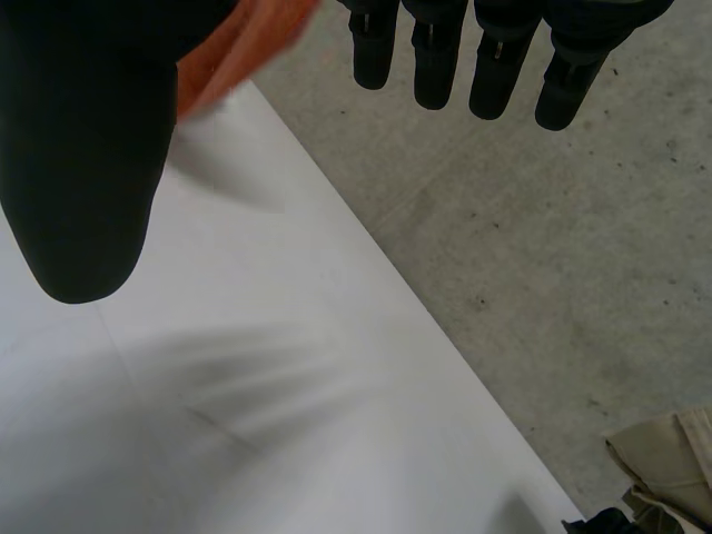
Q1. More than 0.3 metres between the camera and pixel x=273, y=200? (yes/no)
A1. Yes

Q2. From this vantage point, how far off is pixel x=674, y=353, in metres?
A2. Roughly 0.557 metres

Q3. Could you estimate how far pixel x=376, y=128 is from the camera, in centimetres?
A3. Roughly 77.3 centimetres

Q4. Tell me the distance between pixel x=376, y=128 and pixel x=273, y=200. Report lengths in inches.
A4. Roughly 13.2 inches

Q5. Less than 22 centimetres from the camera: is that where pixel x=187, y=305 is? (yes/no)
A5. No

